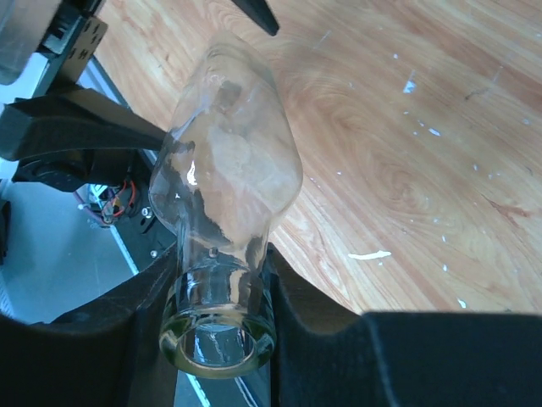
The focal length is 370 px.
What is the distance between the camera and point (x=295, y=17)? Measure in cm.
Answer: roughly 35.1 centimeters
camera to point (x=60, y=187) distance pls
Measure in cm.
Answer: roughly 39.2 centimeters
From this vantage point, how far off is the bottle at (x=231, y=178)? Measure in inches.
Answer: roughly 4.7 inches
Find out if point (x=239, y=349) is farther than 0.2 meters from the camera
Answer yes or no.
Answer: no
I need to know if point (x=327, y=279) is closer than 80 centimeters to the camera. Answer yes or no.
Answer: yes
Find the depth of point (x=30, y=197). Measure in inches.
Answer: roughly 24.7 inches
